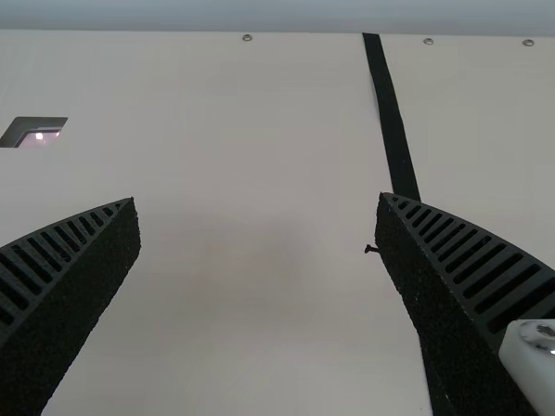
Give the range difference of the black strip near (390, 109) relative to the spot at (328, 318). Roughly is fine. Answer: About 15cm
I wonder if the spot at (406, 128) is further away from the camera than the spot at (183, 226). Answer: Yes
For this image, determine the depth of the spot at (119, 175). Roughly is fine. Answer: About 37cm
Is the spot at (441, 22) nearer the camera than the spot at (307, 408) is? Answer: No
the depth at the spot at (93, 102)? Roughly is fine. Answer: About 44cm
